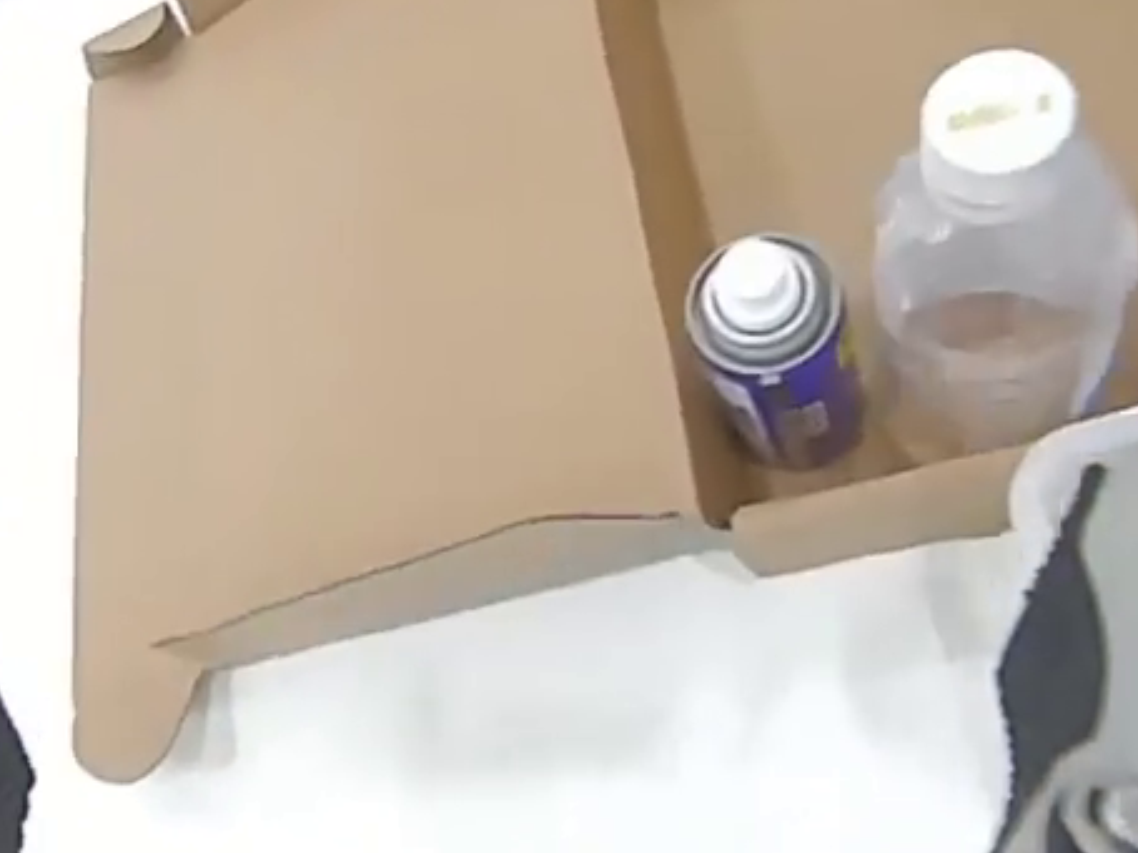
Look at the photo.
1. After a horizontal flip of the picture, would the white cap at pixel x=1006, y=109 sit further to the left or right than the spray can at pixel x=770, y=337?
left
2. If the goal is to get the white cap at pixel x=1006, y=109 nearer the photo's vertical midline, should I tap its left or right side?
right
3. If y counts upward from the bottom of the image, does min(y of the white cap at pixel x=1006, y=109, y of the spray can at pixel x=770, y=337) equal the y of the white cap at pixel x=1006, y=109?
no
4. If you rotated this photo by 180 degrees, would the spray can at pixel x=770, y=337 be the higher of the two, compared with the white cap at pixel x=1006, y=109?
yes
